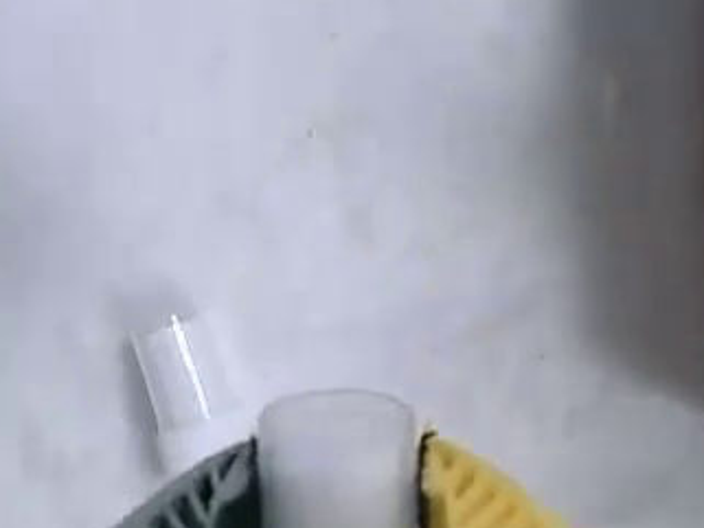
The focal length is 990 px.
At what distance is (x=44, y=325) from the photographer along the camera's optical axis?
236mm

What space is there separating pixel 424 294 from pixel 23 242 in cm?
9.5

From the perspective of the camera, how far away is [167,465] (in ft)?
0.768

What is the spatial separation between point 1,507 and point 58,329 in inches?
1.76

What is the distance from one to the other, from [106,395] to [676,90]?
0.494 feet

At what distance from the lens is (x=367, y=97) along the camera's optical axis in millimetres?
232

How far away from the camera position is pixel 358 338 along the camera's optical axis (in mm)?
232

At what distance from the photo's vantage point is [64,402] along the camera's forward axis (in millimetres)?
235

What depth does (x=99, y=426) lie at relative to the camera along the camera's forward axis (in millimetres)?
235

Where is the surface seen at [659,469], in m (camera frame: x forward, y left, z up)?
(0.228, -0.072, -0.048)

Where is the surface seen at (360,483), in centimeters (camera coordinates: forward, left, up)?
(11.8, -0.1, -2.6)

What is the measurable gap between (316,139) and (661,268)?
0.085m

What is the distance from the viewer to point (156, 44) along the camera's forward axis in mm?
234

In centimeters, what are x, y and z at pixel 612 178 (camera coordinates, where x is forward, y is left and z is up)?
(22.9, -6.0, 2.0)

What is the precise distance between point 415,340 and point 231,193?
0.055 meters

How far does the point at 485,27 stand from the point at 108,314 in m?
0.111

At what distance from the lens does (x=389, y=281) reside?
9.11 inches

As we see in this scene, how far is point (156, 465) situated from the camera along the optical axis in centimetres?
23.4
